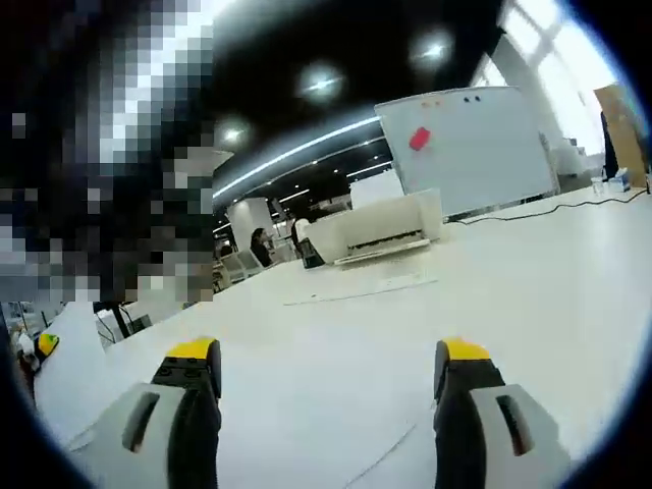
The z-distance from the camera to point (246, 391) is 16.1cm.
From the lens, point (438, 82) is about 238.5cm away.
The camera is separated from point (224, 405) by 13.9cm.
